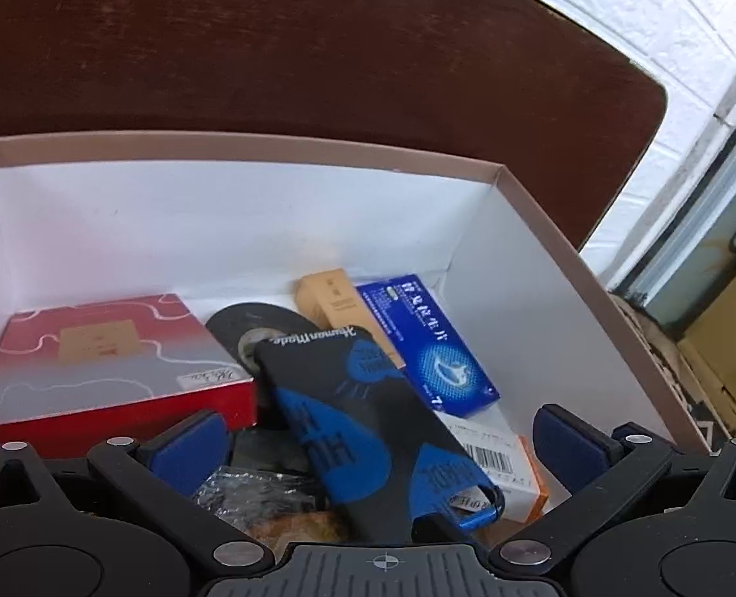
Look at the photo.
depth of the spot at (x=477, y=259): 12.9in.
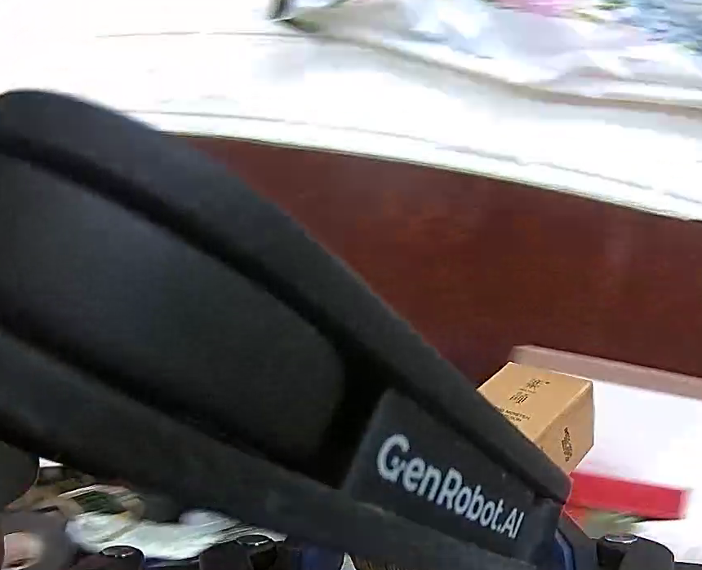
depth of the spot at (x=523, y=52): 16.2in.
